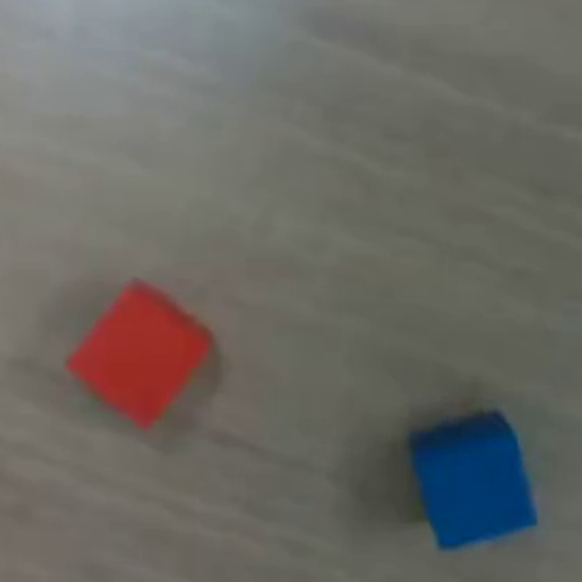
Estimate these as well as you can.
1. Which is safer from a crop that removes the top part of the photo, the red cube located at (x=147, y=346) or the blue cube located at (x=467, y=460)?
the blue cube
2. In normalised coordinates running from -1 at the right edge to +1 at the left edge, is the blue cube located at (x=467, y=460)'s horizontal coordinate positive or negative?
negative
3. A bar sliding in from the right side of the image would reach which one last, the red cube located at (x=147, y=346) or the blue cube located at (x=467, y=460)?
the red cube
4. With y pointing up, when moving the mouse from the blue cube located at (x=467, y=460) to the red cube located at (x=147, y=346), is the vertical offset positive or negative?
positive
